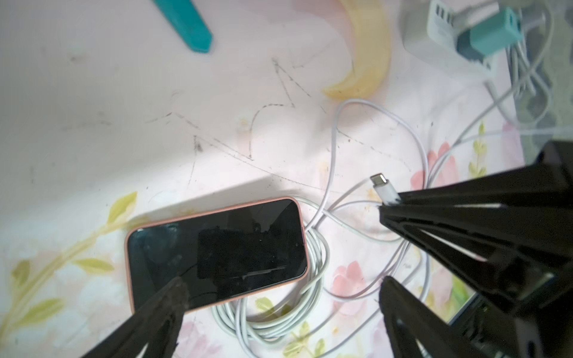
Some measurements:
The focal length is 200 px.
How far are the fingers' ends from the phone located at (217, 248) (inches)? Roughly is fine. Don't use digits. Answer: four inches
